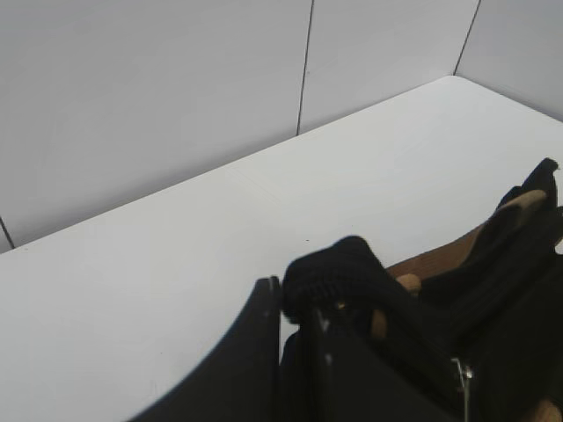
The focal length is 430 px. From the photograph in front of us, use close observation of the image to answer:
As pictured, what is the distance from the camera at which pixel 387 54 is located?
0.757 meters

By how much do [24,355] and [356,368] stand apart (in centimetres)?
37.3

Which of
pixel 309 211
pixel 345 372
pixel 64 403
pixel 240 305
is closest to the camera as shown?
pixel 345 372

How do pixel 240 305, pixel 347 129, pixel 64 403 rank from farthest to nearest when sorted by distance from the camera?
pixel 347 129
pixel 240 305
pixel 64 403

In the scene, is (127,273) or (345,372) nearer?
(345,372)

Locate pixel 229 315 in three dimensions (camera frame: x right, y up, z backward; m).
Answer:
(-0.049, -0.111, -0.406)

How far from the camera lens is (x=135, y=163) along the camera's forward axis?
532mm

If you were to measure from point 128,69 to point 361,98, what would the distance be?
1.430 ft

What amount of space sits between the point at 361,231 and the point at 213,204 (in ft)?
0.597

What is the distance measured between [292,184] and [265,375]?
1.666 feet

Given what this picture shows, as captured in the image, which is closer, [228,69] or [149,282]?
[149,282]

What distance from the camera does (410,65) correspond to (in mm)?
823

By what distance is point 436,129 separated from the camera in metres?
0.737

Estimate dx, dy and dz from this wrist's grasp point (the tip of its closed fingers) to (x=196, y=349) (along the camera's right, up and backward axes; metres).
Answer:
(-0.075, -0.100, -0.254)

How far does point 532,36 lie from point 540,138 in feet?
0.733

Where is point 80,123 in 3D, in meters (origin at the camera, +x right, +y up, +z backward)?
(-0.212, 0.077, -0.460)

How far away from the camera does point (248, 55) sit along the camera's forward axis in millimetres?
559

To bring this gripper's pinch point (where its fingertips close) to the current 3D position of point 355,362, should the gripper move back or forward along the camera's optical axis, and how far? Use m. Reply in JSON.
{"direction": "back", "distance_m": 0.043}

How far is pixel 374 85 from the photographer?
0.780 m

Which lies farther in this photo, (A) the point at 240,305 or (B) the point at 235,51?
(B) the point at 235,51

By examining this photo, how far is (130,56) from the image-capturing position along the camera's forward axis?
459 mm

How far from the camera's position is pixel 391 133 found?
71.3cm

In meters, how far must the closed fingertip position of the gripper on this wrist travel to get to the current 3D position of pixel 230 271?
0.335

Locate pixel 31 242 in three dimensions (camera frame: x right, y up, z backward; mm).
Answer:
(-276, -50, -481)

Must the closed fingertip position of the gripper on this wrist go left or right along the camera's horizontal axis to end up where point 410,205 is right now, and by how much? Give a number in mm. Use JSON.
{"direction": "right", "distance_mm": 165}

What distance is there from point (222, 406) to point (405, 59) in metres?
0.828

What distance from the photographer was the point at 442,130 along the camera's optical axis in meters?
0.735
